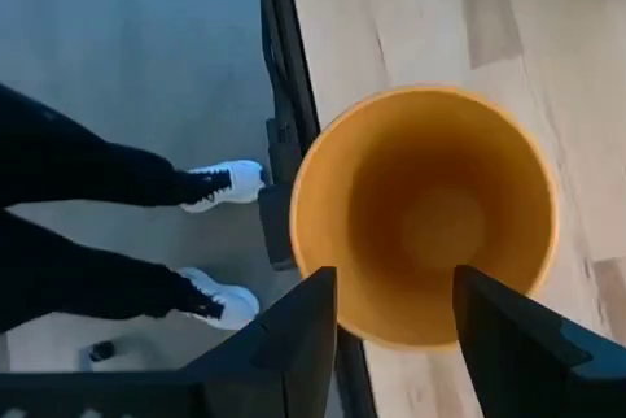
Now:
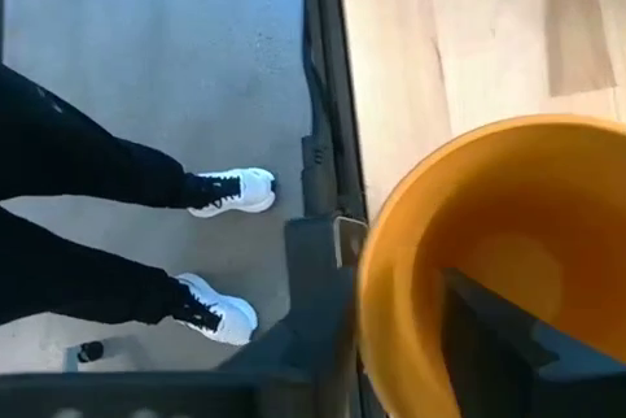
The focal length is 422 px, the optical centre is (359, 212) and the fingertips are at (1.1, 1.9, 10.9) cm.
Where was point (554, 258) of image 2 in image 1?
[478, 206]
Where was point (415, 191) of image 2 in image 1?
[329, 149]
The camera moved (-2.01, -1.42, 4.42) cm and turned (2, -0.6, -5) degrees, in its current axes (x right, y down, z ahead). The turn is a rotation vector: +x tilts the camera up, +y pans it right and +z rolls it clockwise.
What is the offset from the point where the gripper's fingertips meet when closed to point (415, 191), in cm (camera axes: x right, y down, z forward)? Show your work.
In image 1: (329, 149)
Lens distortion: small
With the camera's turn undone = (329, 149) rotated by (-2, 0.6, 5) degrees = (338, 162)
Shift in x = 338 - 415 = -77 px
Pixels from centre = 338 - 359 = -21 px
Depth = (focal length * move right - pixels from centre * move ahead) / shift = (422 * (-2.01) - (-21) * 4.42) / (-77) = (-848.22 - (-92.82)) / (-77) = -755.4 / (-77) = 9.8 cm
Right of the camera = (x - centre x) * depth / focal length = (415 - 359) * 9.8 / 422 = 1.3 cm
Down from the camera = (y - centre y) * depth / focal length = (191 - 212) * 9.8 / 422 = -0.5 cm
Offset = (right, down, depth) - fingertips = (1.3, -0.5, 9.8) - (1.1, 1.9, 10.9) = (0.2, -2.4, -1.1) cm
Between the fingers? no
